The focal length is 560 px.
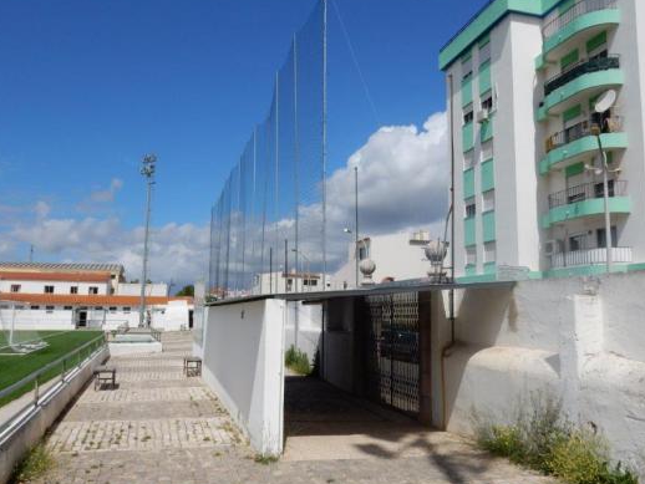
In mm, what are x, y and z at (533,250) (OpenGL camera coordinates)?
(9205, -384, -24724)

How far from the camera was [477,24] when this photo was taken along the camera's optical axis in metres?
28.4

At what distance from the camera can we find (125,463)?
23.3 feet

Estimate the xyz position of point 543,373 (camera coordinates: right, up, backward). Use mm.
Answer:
(2685, -1606, -6887)

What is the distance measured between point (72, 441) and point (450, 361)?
19.5ft

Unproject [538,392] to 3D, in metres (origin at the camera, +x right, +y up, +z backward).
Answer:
(2.63, -1.83, -6.89)

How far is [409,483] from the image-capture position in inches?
250

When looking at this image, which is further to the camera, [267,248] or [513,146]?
[513,146]

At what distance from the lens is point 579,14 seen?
2358 centimetres

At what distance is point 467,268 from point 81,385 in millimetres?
19073

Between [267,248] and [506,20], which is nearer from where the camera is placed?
[267,248]

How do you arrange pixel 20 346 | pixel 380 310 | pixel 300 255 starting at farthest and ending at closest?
pixel 20 346 > pixel 380 310 > pixel 300 255

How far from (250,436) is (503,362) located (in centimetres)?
386

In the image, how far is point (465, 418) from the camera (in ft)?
27.9

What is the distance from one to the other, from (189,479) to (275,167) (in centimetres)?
698

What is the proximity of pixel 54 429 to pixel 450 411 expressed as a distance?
6499 millimetres

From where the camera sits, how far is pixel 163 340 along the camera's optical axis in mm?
39467

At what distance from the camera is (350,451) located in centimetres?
793

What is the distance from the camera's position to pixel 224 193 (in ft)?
74.3

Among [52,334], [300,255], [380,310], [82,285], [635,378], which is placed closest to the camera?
[635,378]

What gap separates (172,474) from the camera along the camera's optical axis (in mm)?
6611

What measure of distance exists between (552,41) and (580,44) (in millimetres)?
1141

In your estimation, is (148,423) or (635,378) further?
(148,423)
